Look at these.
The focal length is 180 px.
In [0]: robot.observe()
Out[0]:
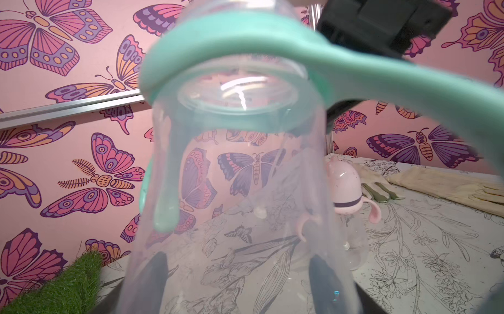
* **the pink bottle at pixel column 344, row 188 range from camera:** 29.8 cm
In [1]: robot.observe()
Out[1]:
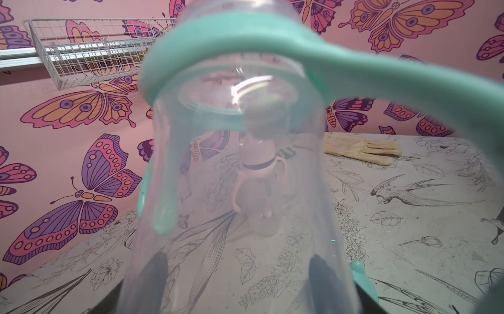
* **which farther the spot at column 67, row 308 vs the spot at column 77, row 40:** the spot at column 77, row 40
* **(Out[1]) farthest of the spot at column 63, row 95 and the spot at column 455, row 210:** the spot at column 63, row 95
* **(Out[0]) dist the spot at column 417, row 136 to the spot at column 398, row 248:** 45.5 cm
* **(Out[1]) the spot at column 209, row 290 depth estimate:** 16.3 cm
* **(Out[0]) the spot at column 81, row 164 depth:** 44.0 cm
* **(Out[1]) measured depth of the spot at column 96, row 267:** 35.1 cm
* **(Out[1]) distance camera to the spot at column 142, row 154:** 55.1 cm
